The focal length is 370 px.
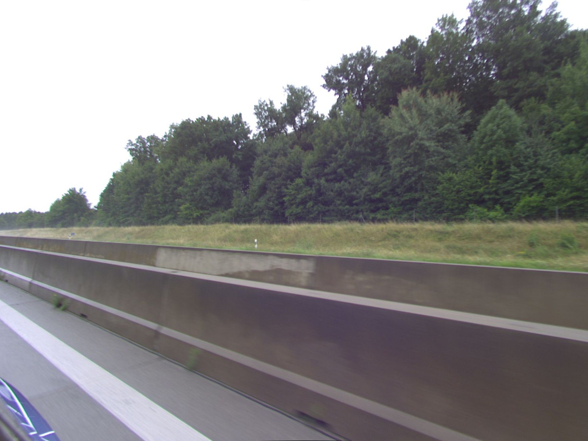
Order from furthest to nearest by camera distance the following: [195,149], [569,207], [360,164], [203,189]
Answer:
[195,149] > [203,189] > [360,164] > [569,207]

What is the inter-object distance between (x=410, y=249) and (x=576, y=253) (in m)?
9.96

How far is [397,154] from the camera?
40857 millimetres

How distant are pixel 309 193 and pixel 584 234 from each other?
102 ft

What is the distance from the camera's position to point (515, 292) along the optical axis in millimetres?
4446

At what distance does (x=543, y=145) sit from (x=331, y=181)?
2404 cm

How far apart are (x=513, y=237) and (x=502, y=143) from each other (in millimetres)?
13589

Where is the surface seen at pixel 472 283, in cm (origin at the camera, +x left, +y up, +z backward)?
(-236, -81, -476)

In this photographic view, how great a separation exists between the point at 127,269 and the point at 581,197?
112 ft

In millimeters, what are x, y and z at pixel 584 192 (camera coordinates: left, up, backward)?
(-23297, 2182, -28548)

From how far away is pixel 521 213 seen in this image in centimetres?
3129

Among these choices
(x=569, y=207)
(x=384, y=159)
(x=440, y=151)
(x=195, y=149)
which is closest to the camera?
(x=569, y=207)

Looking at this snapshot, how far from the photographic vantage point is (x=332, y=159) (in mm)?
45736

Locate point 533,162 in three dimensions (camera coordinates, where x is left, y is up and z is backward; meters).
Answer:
(-20.60, 4.85, -30.72)

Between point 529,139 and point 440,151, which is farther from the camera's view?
point 440,151

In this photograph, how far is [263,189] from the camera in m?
58.3

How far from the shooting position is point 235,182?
70423 millimetres

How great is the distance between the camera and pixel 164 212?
7638 cm

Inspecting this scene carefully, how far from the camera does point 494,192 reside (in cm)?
3380

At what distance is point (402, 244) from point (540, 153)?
15431mm

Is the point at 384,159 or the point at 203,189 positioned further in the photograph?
the point at 203,189

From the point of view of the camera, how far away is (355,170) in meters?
48.6

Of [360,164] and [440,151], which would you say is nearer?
[440,151]
